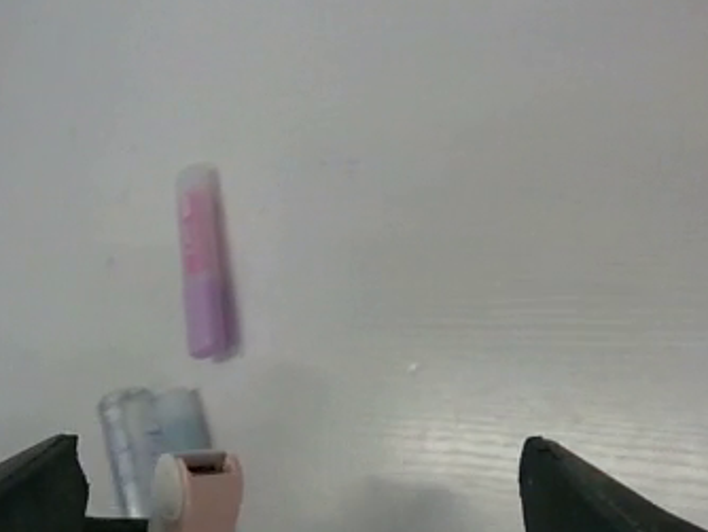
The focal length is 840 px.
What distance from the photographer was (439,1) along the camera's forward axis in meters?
0.431

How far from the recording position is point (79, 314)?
0.539 m

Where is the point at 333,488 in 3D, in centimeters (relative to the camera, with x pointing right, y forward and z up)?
(-1.0, 38.8, -10.6)

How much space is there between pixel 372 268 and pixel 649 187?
0.134m

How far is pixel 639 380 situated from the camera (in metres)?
0.319

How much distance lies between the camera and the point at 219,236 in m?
0.479

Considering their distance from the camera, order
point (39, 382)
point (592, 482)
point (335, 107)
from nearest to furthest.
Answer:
point (592, 482), point (335, 107), point (39, 382)

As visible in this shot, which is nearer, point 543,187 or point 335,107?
point 543,187

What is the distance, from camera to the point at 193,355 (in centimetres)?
44.8

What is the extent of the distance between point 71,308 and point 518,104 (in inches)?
12.67

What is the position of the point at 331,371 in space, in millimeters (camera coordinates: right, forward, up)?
(-11, 407, -52)

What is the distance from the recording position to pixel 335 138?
0.446 m

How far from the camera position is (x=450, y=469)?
356mm

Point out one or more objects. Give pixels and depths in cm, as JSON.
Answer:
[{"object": "pink stick", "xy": [204, 261], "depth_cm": 46.1}]

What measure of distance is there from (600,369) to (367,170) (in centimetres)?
16.1

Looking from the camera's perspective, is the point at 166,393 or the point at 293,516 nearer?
the point at 293,516

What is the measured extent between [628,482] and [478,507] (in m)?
0.064

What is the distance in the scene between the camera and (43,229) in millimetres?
589
